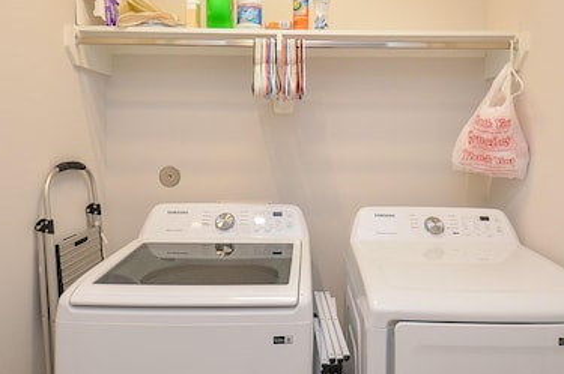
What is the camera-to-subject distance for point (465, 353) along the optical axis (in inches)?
39.1

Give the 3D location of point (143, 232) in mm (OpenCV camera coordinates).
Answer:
(-603, 186, 1729)

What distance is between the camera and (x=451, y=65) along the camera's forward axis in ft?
5.77

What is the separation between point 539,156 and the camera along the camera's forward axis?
1.36 metres

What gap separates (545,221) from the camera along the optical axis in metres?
1.36

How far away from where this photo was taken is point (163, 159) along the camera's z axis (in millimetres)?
1951

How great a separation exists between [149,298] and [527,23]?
1.73 metres

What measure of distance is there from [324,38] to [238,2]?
0.42 meters

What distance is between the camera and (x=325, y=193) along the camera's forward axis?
1909mm

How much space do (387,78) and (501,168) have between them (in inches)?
28.1

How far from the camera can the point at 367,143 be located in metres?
1.86

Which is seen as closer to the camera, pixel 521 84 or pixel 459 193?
pixel 521 84

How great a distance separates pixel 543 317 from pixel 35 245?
1.68 m

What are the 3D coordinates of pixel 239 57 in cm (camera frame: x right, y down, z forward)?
(-21, -67, 185)

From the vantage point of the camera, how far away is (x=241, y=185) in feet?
6.36

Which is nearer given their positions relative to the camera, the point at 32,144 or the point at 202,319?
the point at 202,319

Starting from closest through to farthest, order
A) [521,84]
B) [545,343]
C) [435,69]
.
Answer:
[545,343], [521,84], [435,69]

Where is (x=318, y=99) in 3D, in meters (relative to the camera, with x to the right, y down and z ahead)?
(0.19, -0.46, 1.85)

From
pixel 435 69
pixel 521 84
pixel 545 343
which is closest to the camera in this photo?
pixel 545 343

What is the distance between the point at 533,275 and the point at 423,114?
93 centimetres

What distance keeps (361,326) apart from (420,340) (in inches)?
8.6

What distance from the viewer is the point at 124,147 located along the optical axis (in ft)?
6.42

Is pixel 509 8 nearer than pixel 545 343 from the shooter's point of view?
No
